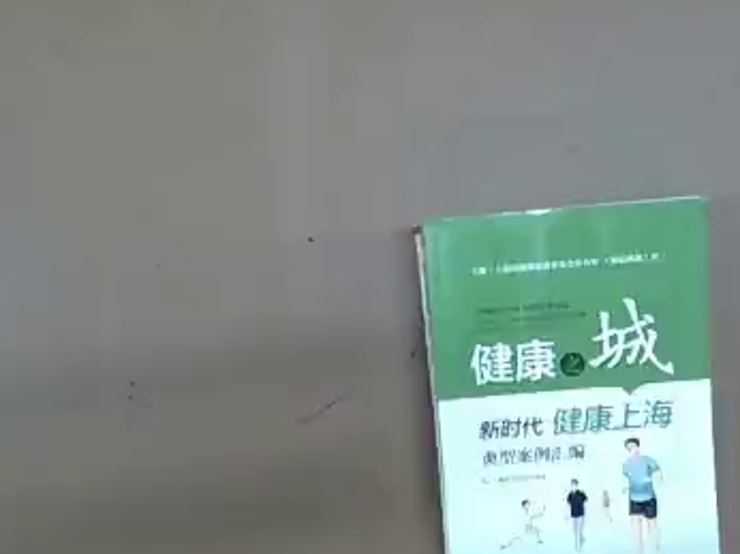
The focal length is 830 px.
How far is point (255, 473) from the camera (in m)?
0.565
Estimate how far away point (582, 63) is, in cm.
53.9
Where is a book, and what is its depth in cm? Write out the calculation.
Position in the image: (565, 313)
Opposite edges: (435, 404), (710, 387)
Size in pixels = sqrt((710 - 435)^2 + (404 - 387)^2) = 276 px
Actual size: about 17.3 cm
Depth = focal length * actual size / size in pixels = 830 * 17.3 / 276 = 52.0 cm
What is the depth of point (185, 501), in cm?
56.7
